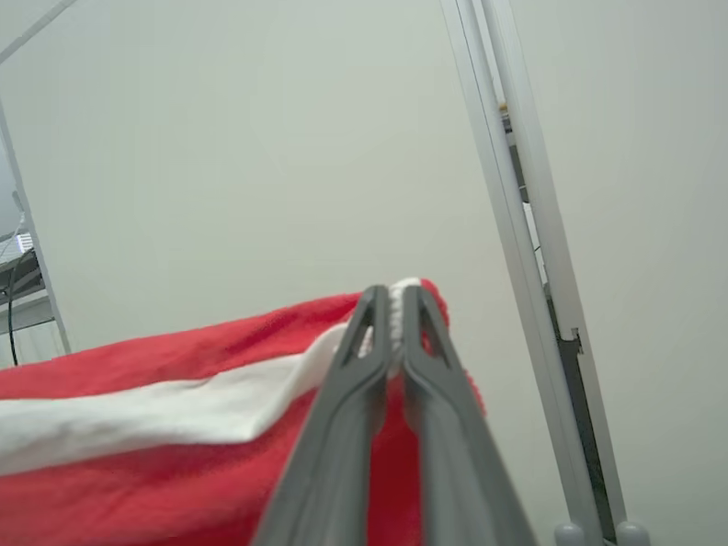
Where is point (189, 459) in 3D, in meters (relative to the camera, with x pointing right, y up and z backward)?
(-0.045, -0.049, -0.120)

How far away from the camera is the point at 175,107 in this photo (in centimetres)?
78.6

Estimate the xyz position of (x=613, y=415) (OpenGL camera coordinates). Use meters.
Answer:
(0.307, -0.176, -0.526)

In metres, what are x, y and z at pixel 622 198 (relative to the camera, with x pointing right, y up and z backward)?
(0.294, 0.086, -0.486)

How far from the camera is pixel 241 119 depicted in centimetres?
72.5

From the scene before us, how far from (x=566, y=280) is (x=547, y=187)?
117mm

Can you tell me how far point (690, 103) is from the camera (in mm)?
438

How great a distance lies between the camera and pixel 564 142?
507 mm

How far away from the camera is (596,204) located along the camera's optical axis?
0.501m

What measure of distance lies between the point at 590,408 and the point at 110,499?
55.5cm

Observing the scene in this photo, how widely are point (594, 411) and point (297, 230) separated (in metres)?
0.488

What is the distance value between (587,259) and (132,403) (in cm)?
51.0

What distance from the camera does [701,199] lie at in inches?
17.62

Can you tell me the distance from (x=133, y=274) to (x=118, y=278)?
4.7cm

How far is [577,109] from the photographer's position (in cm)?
49.4

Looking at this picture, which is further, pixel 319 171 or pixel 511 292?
pixel 319 171

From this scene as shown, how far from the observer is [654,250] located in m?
0.477

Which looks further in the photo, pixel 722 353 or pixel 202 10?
pixel 202 10

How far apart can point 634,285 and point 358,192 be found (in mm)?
378

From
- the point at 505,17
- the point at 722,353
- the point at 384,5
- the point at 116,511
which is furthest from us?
the point at 384,5

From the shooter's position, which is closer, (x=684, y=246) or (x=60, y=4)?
(x=684, y=246)

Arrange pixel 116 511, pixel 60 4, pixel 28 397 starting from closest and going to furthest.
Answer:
pixel 116 511 < pixel 28 397 < pixel 60 4

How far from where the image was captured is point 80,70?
34.75 inches
